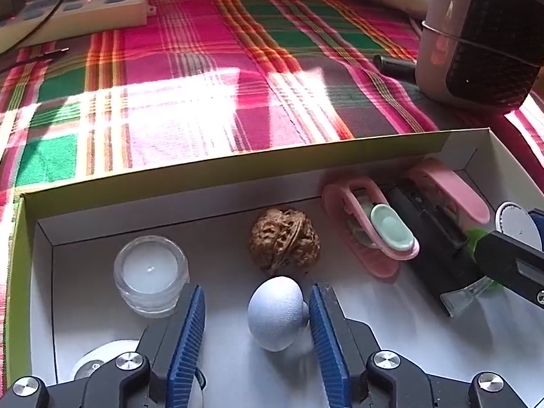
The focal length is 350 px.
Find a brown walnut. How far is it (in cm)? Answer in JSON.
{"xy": [285, 239], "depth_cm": 12.7}
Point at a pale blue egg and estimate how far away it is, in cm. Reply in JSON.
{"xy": [277, 314], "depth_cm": 11.0}
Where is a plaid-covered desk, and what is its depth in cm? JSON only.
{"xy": [170, 88], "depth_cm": 21.8}
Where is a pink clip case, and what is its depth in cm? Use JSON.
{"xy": [371, 235], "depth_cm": 13.8}
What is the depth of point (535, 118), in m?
0.28
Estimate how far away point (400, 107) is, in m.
0.24
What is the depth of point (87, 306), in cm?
12.3
